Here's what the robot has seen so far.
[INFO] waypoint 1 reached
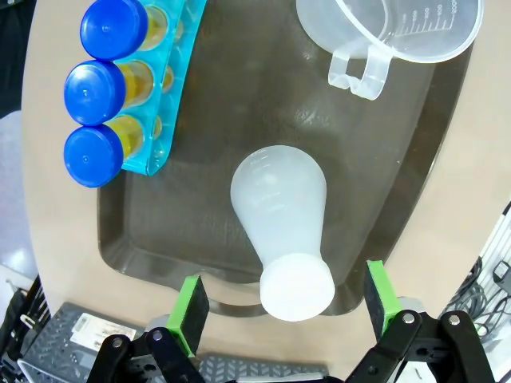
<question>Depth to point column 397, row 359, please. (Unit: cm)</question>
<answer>It's roughly 7.3cm from the lens.</answer>
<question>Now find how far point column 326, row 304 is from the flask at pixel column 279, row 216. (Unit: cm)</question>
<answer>5.8cm or so.</answer>
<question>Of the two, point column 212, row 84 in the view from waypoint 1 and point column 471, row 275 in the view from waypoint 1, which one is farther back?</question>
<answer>Point column 471, row 275 in the view from waypoint 1.</answer>
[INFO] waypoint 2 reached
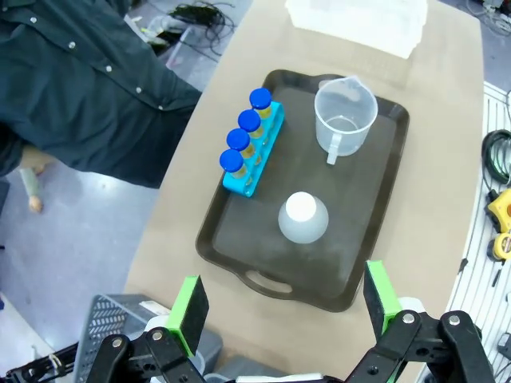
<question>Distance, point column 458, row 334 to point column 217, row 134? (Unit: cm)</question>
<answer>Close to 53.9cm.</answer>
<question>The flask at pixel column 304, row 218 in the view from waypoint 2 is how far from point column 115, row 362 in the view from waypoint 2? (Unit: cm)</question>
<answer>approx 30.1cm</answer>
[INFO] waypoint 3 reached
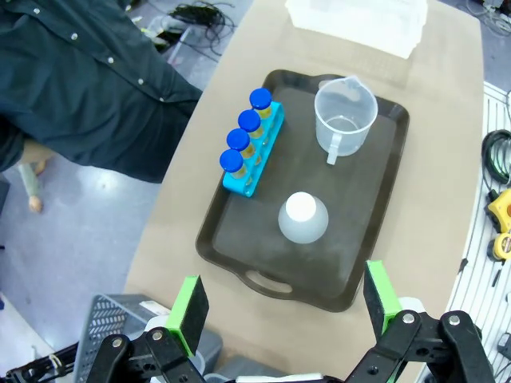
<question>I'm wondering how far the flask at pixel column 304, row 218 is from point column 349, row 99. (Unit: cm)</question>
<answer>I get 23.7cm.</answer>
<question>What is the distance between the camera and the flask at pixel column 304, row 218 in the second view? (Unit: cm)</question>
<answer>Around 35.8cm.</answer>
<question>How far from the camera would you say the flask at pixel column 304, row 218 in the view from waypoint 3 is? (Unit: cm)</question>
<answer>35.9cm or so.</answer>
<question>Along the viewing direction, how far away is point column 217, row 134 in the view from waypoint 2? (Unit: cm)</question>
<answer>Close to 56.4cm.</answer>
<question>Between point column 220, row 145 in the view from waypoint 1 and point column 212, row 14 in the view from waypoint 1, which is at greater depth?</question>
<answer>That's point column 220, row 145 in the view from waypoint 1.</answer>
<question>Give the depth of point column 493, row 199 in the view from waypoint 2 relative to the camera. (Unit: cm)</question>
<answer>It's roughly 53.0cm from the lens.</answer>
